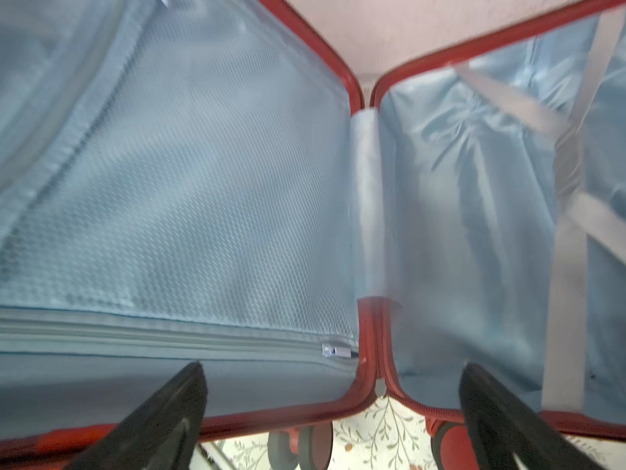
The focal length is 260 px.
The additional distance from the camera to the spot at pixel 173,22, beyond the spot at pixel 38,107, is 6 centimetres.
How much farther the spot at pixel 260,230 is than the spot at pixel 49,257 from the camera: 7 centimetres.
From the viewpoint of this photo, the spot at pixel 409,427 is 30 centimetres away.
Checking the spot at pixel 430,100 against the spot at pixel 182,252, the farther from the camera turns out to be the spot at pixel 430,100.
